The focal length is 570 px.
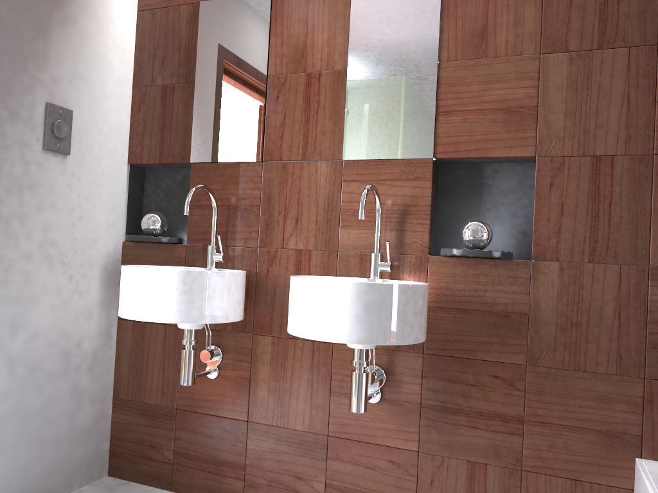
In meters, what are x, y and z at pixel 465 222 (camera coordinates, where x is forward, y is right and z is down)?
(1.79, 0.43, -0.08)

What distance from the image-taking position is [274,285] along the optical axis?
6.76 ft

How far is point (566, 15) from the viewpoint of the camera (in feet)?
5.67

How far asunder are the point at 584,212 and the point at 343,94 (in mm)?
881

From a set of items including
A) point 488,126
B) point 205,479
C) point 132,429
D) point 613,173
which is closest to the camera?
point 613,173

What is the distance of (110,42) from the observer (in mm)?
2224

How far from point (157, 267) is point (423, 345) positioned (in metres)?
1.00

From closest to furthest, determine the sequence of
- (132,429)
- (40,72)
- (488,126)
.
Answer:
(488,126) → (40,72) → (132,429)

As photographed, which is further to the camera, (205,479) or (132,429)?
(132,429)

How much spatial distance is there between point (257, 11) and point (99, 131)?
76 centimetres

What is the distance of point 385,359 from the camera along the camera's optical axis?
6.21 feet

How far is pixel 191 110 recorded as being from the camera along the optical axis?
2229 millimetres

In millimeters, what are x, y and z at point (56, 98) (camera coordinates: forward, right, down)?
(2000, -955, -520)

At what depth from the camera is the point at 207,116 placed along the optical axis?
2.19 meters

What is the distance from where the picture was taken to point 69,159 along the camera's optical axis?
81.2 inches

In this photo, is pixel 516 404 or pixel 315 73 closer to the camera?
pixel 516 404

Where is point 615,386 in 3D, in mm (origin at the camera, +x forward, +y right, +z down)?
(1635, 822, 403)

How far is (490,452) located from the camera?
1.76m

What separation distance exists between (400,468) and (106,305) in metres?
1.28

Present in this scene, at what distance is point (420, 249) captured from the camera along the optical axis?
6.12 feet

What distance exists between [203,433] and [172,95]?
1.32m

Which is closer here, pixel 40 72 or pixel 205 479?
pixel 40 72

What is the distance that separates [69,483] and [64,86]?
146cm
